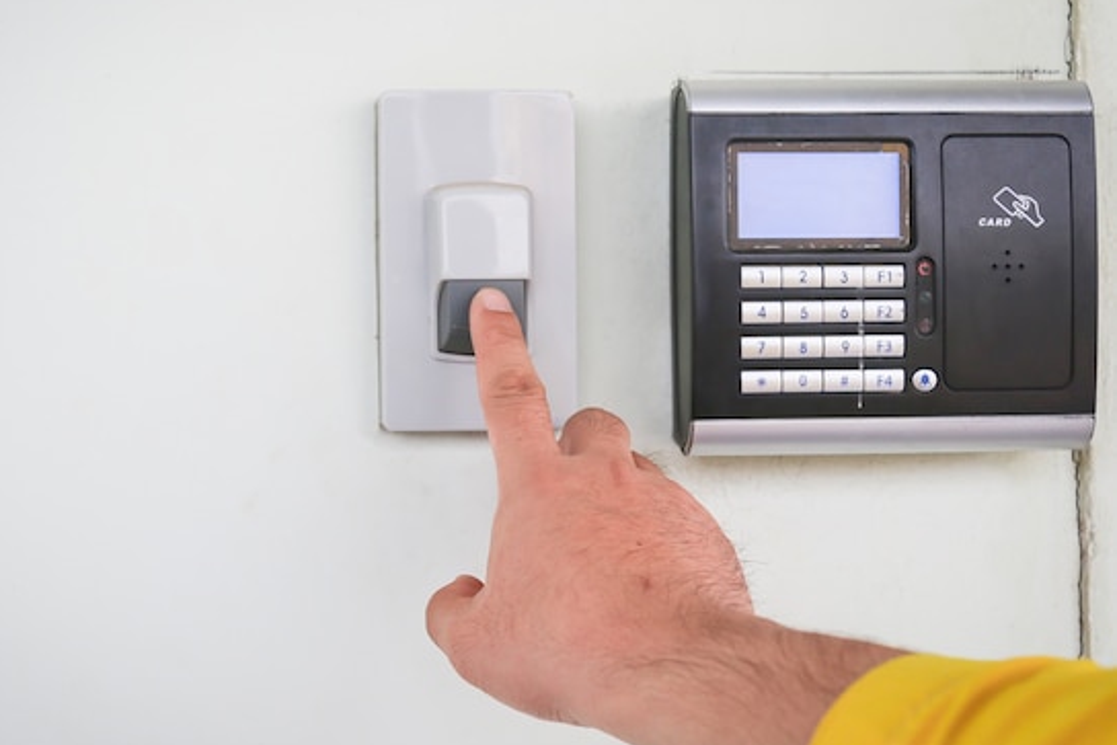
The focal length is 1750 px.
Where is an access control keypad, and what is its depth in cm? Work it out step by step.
Pixel: (822, 329)
Edges: (744, 331), (906, 321)
Size in the image = √((906 - 744)² + (331 - 321)²) = 162 px
True size ≈ 5.8 cm
Distance from the camera = focal length × true size / size in the image = 1750 × 5.8 / 162 = 62.7 cm
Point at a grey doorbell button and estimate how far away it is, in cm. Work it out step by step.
Pixel: (463, 310)
Edges: (438, 335), (526, 282)
Size in the image = √((526 - 438)² + (335 - 282)²) = 103 px
True size ≈ 3.7 cm
Distance from the camera = focal length × true size / size in the image = 1750 × 3.7 / 103 = 62.9 cm
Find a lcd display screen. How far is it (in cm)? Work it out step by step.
Pixel: (820, 195)
Edges: (729, 195), (908, 195)
Size in the image = 908 - 729 = 179 px
True size ≈ 6.4 cm
Distance from the camera = focal length × true size / size in the image = 1750 × 6.4 / 179 = 62.6 cm
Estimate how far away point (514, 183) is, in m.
0.633
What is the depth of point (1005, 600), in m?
0.664
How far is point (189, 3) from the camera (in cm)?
63.9
